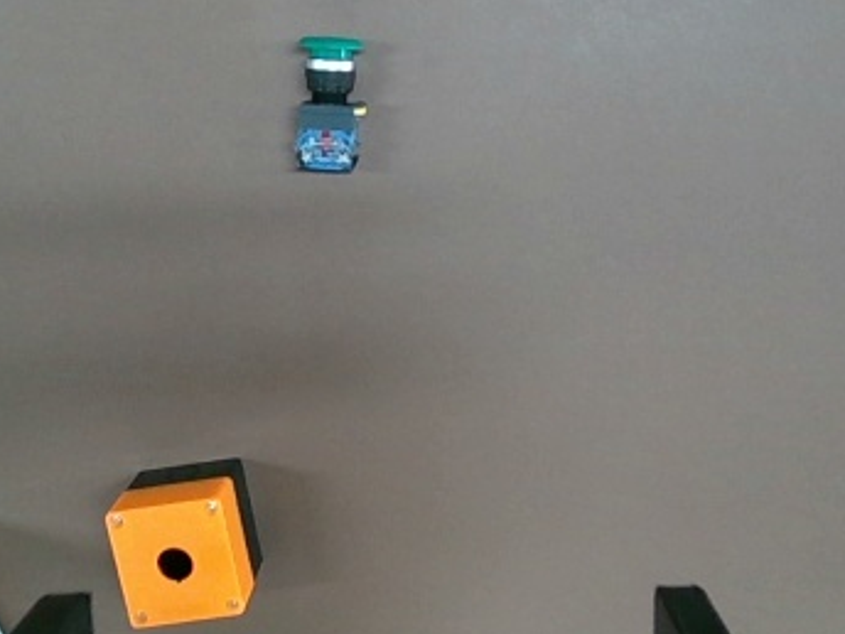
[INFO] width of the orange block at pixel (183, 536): 87 mm.
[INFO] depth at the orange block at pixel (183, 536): 572 mm.
